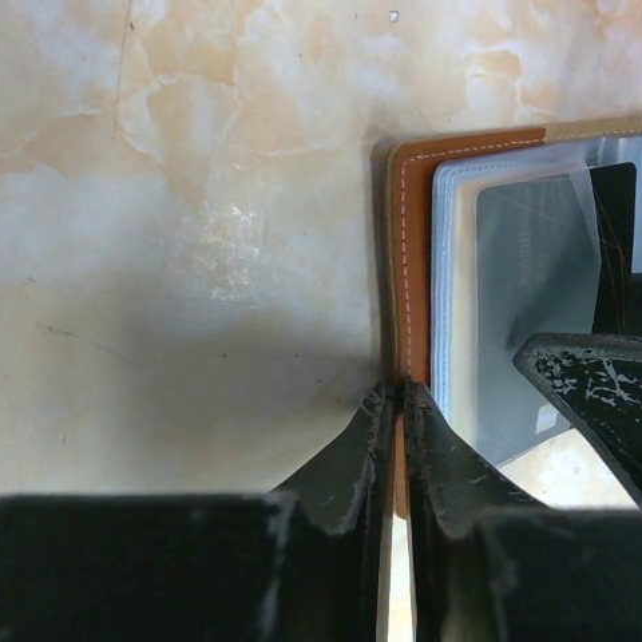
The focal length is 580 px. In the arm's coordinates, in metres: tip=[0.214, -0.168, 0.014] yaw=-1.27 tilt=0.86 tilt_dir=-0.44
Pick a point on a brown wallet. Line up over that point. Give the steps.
Brown wallet: pixel (419, 157)
Where the gripper would land: (387, 390)
Gap right in the picture ≈ 0.003 m
Gap up in the picture ≈ 0.060 m
Picture right, in the arm's axes = (cos(yaw), sin(yaw)) = (cos(-1.27), sin(-1.27)) = (0.296, -0.955)
Picture up, in the arm's axes = (-sin(yaw), cos(yaw)) = (0.955, 0.296)
Move = gap right × picture right + gap up × picture up = 0.003 × (0.296, -0.955) + 0.060 × (0.955, 0.296) = (0.058, 0.015) m
Target = tip + move = (0.214, -0.168) + (0.058, 0.015) = (0.272, -0.153) m
Distance to move = √(0.058² + 0.015²) = 0.060 m
Already lined up (within 0.02 m)? 0.060 ≥ 0.02, so no
